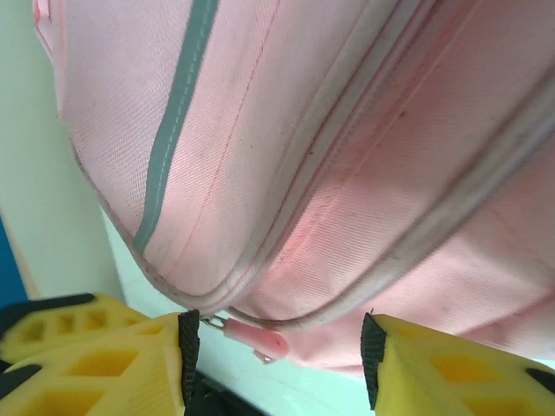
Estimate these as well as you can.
- Please tell me the depth of the bag at <347, 145> as seen from the camera. [millimeters] Reply in plain English.
- Around 101 mm.
- Does the surface at <267, 131> or the surface at <332, 18> sit farther from the camera? Reply in plain English.
- The surface at <267, 131>, by depth.
- How far away from the viewer does the surface at <208, 302> sit (millimeters)? Reply in plain English.
- It's roughly 148 mm from the lens.
- Which is closer to the camera if you compare the surface at <338, 34> and the surface at <19, 303>? Reply in plain English.
- I'd say the surface at <338, 34>.
- What's the camera's distance to the surface at <543, 396> (millimeters)? Reply in plain English.
- The camera is 56 mm from the surface at <543, 396>.
